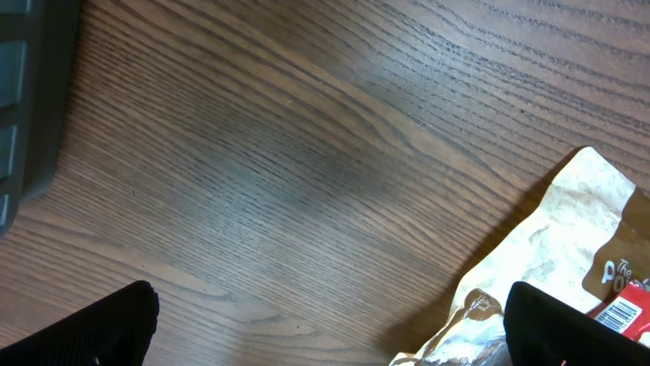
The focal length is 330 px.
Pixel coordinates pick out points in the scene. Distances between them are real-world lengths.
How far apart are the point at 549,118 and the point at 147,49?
215 millimetres

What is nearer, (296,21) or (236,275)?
(296,21)

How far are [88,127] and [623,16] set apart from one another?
0.928 ft

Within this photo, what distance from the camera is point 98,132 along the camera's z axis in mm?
188

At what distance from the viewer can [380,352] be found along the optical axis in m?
0.248

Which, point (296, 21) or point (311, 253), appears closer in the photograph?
point (296, 21)

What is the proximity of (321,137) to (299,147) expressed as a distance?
0.55 inches

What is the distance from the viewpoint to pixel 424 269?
0.711 feet

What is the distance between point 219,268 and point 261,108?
0.374 feet

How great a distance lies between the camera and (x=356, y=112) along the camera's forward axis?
178 mm

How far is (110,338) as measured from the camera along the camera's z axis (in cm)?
7.2

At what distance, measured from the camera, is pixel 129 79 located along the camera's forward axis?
0.175 meters

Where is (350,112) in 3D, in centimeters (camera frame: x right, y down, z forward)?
(1.4, -3.9, 17.8)

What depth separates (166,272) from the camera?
22.7 cm

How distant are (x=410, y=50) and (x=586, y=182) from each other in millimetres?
125

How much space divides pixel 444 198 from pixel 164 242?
181mm

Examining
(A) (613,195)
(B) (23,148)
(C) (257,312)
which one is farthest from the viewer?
(C) (257,312)

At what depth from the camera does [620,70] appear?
6.49 inches

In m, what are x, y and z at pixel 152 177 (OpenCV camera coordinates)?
(-0.104, -0.005, 0.198)

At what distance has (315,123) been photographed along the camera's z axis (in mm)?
181

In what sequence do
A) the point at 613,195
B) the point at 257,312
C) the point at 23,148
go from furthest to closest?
the point at 257,312 → the point at 613,195 → the point at 23,148

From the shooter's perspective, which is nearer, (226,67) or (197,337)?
(226,67)

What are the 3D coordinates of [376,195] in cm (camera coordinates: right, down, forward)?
(3.1, 0.6, 19.7)
